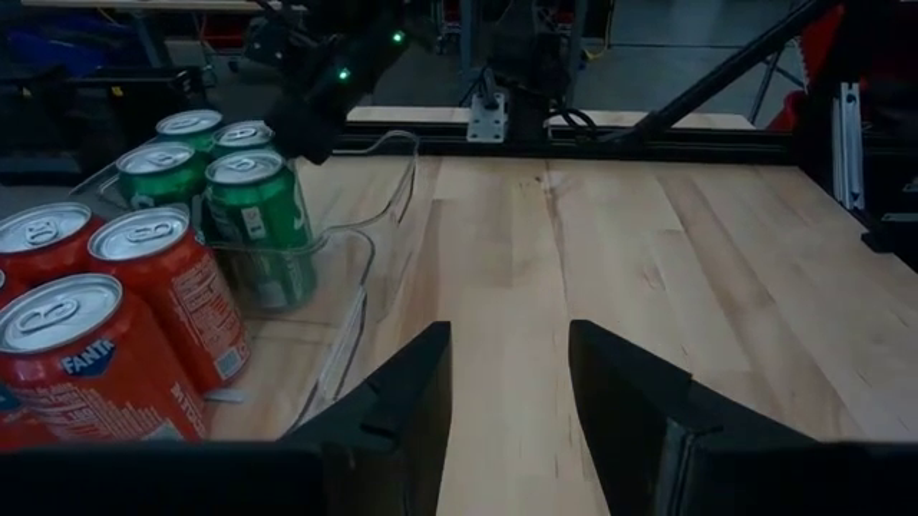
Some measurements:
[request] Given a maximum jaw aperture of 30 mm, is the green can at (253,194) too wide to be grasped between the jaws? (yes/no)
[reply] Yes.
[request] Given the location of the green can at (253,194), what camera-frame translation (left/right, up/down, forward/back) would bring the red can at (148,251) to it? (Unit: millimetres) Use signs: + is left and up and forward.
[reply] (-32, +42, +63)
